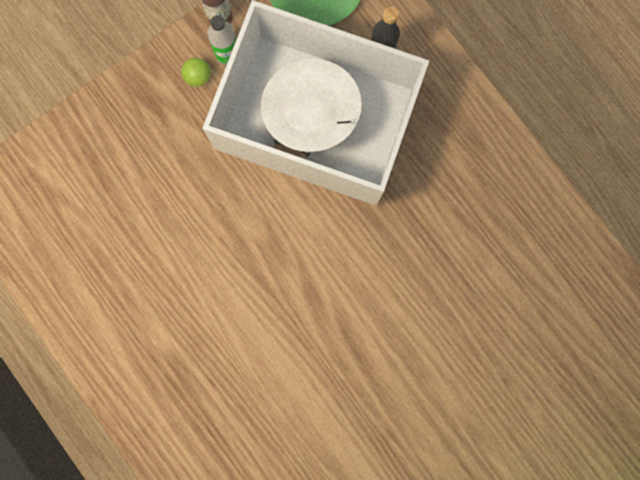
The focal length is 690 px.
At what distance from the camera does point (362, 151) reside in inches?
63.82

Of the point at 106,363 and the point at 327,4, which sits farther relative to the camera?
the point at 327,4

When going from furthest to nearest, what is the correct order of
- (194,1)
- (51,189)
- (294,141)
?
(194,1) → (51,189) → (294,141)

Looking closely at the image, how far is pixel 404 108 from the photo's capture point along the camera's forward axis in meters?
1.634

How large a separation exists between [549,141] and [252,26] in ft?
4.301

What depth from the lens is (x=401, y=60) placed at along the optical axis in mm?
1498

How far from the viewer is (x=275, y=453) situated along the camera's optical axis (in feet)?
5.051

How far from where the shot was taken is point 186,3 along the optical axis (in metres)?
2.476

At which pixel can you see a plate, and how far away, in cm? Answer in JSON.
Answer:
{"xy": [310, 105], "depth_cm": 153.7}

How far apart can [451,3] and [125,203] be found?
1.482 meters

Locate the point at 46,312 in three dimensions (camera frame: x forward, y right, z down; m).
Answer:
(1.573, -0.619, 0.164)

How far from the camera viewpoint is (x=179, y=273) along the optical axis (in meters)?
1.586

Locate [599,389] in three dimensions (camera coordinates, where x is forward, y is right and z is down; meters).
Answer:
(1.562, 0.628, 0.336)

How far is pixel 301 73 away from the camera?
5.086ft

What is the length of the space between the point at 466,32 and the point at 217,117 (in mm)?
1307

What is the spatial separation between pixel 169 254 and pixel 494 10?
156.8 cm

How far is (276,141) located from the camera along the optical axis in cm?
155.3

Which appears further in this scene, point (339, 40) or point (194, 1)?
point (194, 1)
